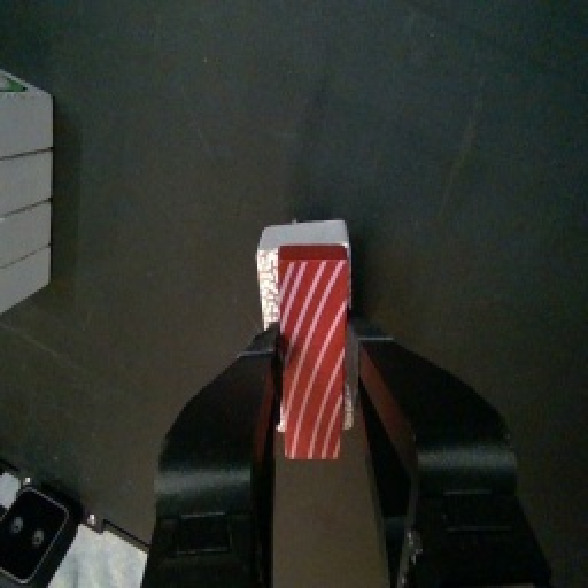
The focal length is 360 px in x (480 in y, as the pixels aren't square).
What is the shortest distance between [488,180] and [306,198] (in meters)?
0.083

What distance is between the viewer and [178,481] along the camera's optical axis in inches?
2.82

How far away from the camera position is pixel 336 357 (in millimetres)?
134

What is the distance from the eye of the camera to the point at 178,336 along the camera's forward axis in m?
0.221

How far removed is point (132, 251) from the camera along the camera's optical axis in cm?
20.8

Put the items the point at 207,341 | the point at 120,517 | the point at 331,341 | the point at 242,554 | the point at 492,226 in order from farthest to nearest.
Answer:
the point at 120,517, the point at 207,341, the point at 492,226, the point at 331,341, the point at 242,554

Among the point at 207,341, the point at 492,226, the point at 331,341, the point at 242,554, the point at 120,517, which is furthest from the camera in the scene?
the point at 120,517

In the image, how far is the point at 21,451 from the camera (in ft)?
0.942

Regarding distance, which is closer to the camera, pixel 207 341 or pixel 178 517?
pixel 178 517

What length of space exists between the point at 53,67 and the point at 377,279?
185 mm

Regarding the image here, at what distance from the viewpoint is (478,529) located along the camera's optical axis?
6.7 cm

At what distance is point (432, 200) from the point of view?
0.549ft

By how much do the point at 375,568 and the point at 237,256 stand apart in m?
0.186

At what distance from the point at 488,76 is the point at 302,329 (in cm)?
11.1

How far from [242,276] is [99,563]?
25.9cm

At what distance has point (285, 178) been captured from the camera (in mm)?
178

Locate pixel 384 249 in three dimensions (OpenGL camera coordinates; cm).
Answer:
(4.5, 2.0, -17.9)

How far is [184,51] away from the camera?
6.65 inches

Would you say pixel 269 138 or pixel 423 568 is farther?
pixel 269 138

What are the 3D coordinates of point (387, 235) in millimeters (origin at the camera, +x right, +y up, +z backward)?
(45, 24, -177)

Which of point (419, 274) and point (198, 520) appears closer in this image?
point (198, 520)

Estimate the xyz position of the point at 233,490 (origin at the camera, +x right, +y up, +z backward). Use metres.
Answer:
(-0.012, -0.028, -0.072)

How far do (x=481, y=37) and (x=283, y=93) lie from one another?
0.084 metres
